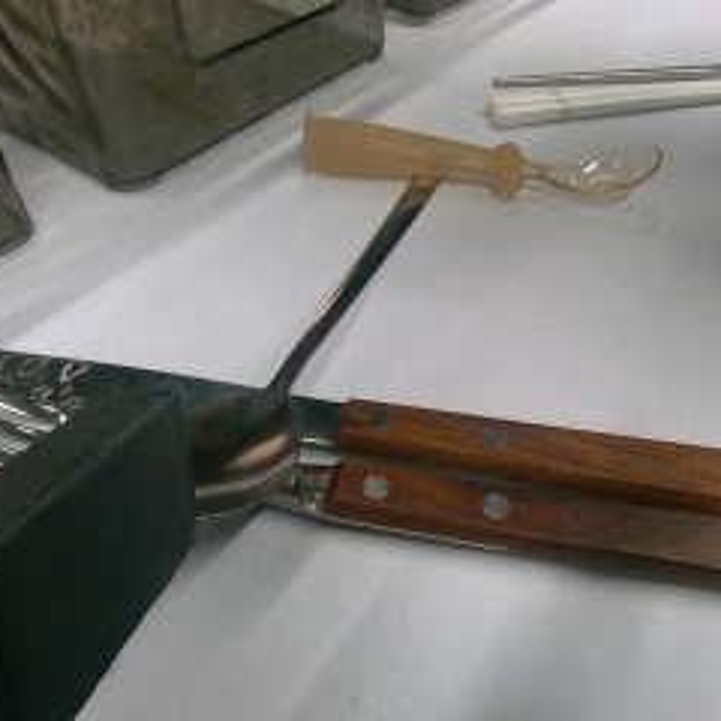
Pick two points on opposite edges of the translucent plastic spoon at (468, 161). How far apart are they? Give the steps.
True span ≈ 13.2 cm
Edge pixels: (305, 147), (647, 177)
Span in pixels = √((647 - 305)² + (177 - 147)²) = 343 px
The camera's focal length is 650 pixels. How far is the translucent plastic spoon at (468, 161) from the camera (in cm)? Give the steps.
Distance from the camera = focal length × true span / span in pixels = 650 × 13.2 / 343 = 25.0 cm
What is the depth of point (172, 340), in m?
0.178
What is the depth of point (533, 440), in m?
0.155
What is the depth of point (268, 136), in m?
0.248
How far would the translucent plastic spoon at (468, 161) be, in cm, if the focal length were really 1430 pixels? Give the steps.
Distance from the camera = focal length × true span / span in pixels = 1430 × 13.2 / 343 = 55.0 cm
